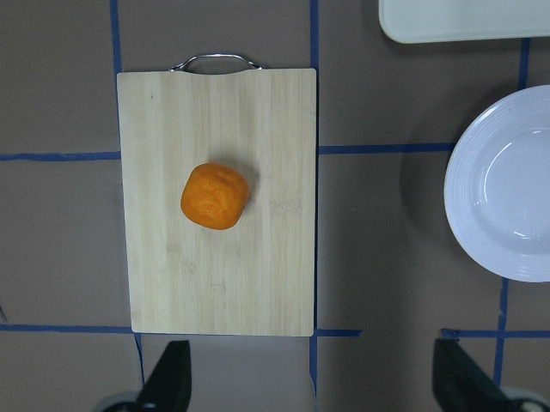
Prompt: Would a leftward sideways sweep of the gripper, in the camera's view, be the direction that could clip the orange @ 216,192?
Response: Yes

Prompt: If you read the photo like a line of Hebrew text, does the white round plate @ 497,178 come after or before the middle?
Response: Before

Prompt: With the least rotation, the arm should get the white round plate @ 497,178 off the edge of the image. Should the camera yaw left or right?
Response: Left

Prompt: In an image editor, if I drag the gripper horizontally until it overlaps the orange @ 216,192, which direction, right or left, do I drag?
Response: Left

